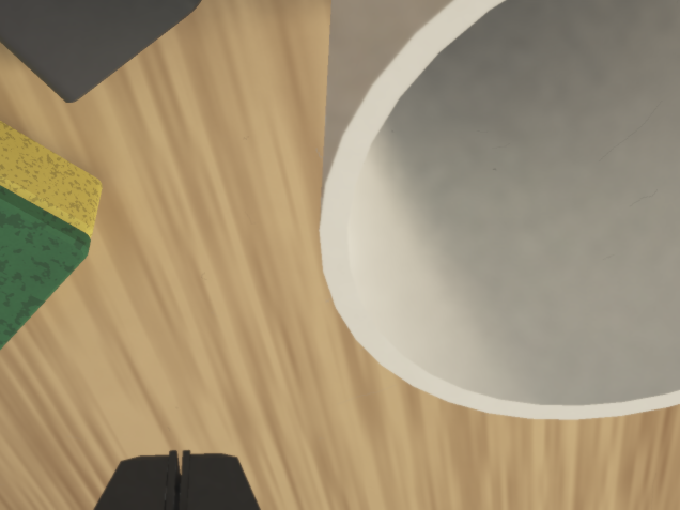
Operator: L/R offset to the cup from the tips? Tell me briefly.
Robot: 2.2 in to the right, approximately.
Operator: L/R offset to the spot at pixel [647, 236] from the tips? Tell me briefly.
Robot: 2.7 in to the right, approximately.
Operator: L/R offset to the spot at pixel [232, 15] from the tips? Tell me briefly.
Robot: 0.3 in to the right, approximately.
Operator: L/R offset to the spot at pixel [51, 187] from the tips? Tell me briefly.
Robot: 1.4 in to the left, approximately.
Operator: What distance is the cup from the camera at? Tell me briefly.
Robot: It's roughly 5.4 in from the lens.
